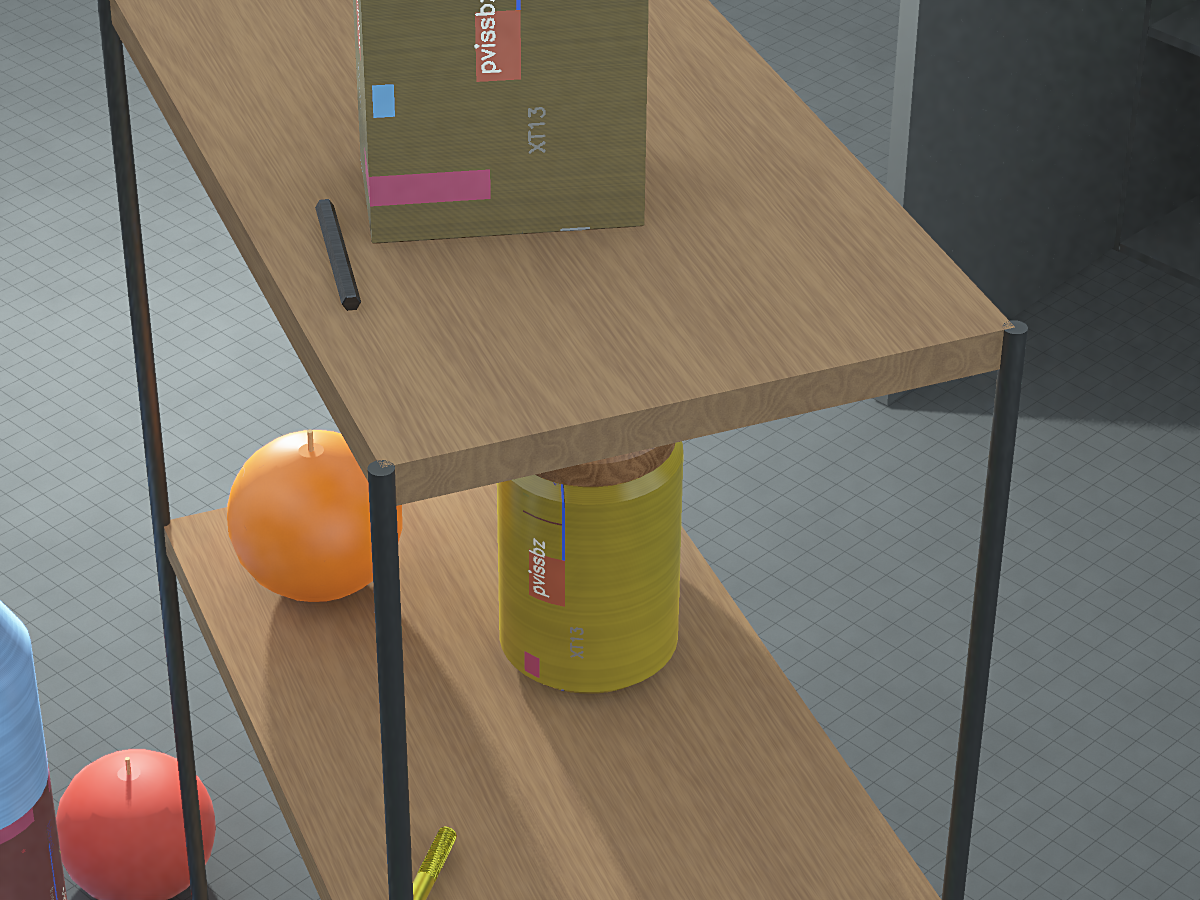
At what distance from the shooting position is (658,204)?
102.2 centimetres

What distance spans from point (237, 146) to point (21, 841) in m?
0.45

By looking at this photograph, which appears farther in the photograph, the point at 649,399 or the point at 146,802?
the point at 146,802

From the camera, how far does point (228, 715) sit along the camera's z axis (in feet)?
5.41

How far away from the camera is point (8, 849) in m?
1.36

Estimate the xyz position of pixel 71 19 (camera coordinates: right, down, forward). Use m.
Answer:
(-0.436, -0.355, 2.358)

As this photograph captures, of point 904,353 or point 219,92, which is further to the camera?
point 219,92

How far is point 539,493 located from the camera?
116.2cm

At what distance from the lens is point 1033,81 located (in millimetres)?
1881

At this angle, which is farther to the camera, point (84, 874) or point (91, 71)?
point (91, 71)

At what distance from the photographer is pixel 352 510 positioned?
1232 millimetres

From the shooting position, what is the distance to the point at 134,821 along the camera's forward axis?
1.48 metres

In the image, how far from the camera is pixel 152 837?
1.48 metres

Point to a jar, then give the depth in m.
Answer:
[592,570], 1.176 m

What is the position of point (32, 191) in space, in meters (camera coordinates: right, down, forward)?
(-0.423, -0.193, 2.131)

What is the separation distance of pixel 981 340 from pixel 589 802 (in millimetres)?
308

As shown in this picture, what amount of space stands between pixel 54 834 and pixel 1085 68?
91.5 centimetres

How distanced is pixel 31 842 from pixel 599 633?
340 millimetres
